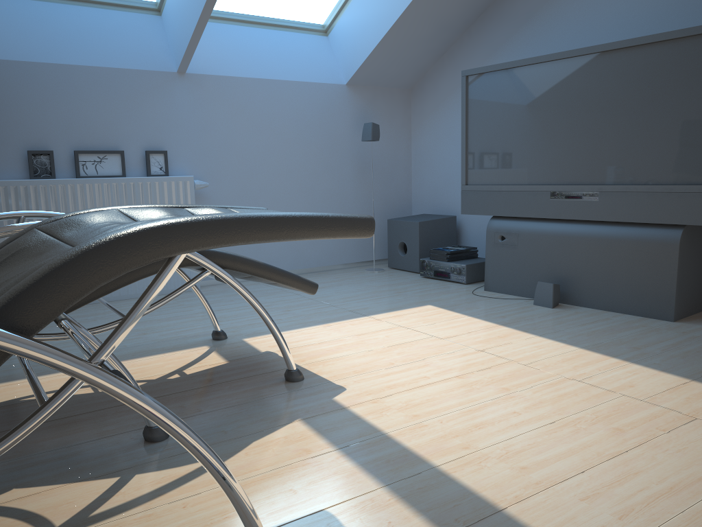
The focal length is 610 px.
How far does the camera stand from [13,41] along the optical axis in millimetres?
3673

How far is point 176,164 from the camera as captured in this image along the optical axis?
4.23 metres

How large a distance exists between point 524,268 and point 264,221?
285 cm

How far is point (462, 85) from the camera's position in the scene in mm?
4036

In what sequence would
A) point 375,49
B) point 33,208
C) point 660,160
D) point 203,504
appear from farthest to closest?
point 375,49, point 33,208, point 660,160, point 203,504

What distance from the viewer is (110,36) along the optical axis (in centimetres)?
403

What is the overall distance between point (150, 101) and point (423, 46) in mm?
2107

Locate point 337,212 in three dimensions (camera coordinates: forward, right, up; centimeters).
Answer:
(502, -11, 42)

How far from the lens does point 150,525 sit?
4.58 ft

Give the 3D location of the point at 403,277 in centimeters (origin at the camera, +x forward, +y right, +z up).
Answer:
(461, 40, -11)

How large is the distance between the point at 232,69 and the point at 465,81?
1.68m

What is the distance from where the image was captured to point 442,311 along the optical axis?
137 inches

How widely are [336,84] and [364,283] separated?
166cm

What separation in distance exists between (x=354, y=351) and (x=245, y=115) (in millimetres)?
2432

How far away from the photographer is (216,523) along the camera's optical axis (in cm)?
140

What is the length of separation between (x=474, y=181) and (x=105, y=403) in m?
2.76

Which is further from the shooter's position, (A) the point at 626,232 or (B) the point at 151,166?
(B) the point at 151,166

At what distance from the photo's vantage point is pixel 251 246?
462 centimetres

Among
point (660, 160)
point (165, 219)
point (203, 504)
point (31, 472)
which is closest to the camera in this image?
point (165, 219)

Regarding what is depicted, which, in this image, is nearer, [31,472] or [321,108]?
[31,472]

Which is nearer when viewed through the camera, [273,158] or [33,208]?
[33,208]

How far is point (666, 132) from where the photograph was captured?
308cm

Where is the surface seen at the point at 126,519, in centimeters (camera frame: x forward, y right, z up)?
(142, -53, -60)
